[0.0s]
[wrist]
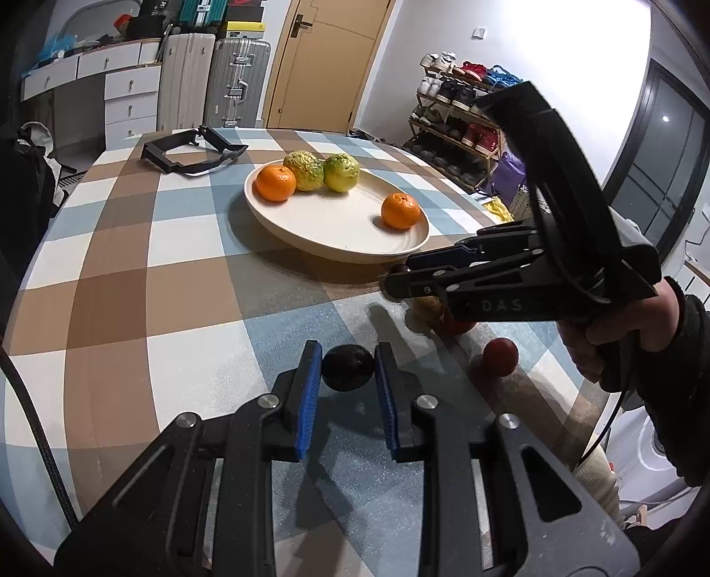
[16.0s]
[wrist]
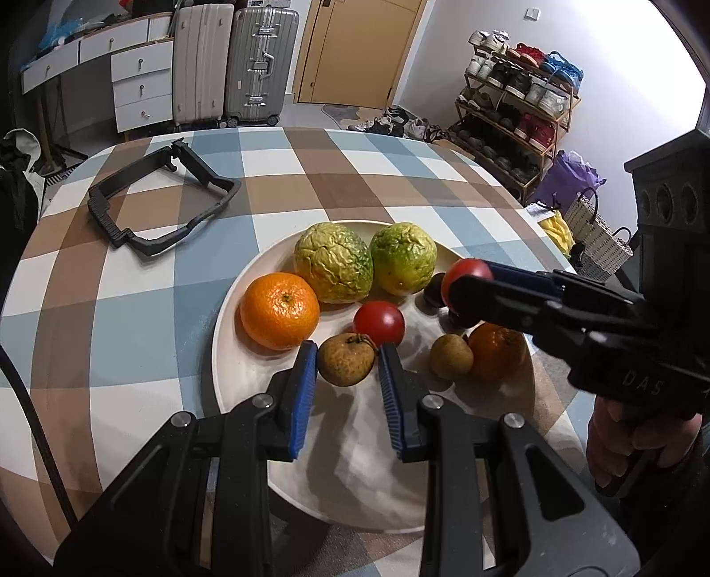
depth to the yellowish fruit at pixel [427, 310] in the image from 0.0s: 19.6 centimeters
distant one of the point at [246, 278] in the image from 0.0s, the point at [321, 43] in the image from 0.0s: the point at [321, 43] in the image from 0.0s
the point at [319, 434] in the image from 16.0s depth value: 12.1 centimeters
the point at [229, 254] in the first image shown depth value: 20.2 centimeters
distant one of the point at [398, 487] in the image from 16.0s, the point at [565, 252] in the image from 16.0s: the point at [565, 252] in the image from 16.0s
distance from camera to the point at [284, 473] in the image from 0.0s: 10.4 centimeters
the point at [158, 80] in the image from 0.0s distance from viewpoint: 92.2 centimeters
